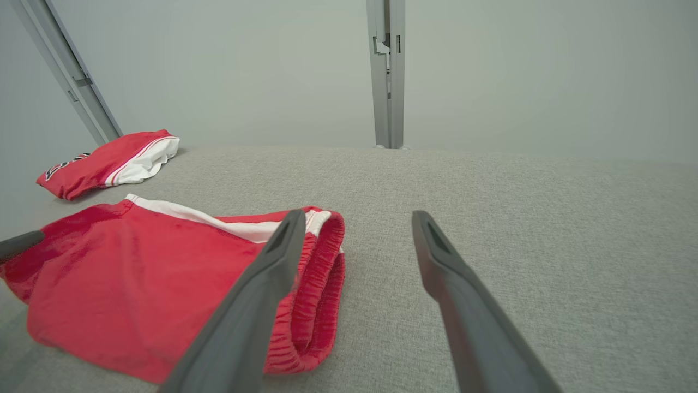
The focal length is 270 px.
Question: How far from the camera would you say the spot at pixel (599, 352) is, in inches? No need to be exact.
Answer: Roughly 6 in

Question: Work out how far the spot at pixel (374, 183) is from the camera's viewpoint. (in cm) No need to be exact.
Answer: Roughly 33 cm

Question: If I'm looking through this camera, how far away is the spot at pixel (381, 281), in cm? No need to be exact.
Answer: Roughly 21 cm

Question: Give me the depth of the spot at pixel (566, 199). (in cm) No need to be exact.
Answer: Roughly 27 cm

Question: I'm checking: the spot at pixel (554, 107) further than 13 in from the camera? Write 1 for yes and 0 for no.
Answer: 1

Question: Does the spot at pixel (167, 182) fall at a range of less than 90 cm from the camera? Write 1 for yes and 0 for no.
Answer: 1

